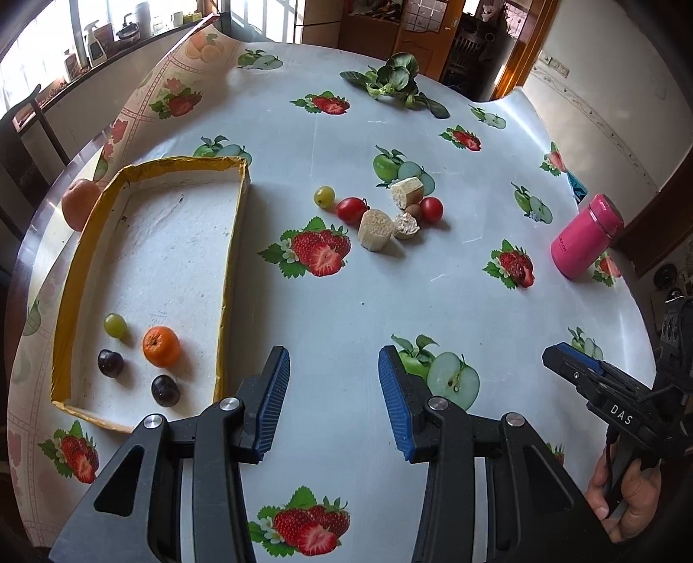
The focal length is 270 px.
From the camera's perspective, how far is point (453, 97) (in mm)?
452

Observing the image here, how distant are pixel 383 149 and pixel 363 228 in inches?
6.57

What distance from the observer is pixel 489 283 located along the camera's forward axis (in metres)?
0.28

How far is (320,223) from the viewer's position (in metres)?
0.29

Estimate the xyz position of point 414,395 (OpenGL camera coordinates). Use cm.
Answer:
(2.7, -3.8, -8.2)

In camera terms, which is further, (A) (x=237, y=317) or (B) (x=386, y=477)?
(A) (x=237, y=317)

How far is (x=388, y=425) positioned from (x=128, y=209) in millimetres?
390

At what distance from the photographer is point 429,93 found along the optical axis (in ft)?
1.42

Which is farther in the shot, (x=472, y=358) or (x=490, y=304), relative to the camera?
(x=490, y=304)

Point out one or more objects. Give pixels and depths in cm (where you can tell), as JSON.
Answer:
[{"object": "orange-red fruit", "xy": [80, 203]}, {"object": "green grape", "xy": [114, 325], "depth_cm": 19.0}, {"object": "pink flask", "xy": [587, 236]}, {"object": "mandarin", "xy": [161, 345], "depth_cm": 18.2}, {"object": "tablecloth", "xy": [346, 294], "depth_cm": 25.5}, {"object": "shallow white tray", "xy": [173, 242], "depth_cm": 25.7}]

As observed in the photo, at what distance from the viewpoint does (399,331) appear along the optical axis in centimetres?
24.1

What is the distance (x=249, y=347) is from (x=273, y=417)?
0.489 ft

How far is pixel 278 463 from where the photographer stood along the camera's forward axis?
0.577 feet

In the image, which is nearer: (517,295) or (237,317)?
(237,317)

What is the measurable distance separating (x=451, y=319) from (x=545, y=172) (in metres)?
0.45

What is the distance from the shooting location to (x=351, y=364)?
8.75 inches

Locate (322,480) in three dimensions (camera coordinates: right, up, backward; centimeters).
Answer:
(-0.8, -15.6, -17.2)

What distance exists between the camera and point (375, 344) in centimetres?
23.4
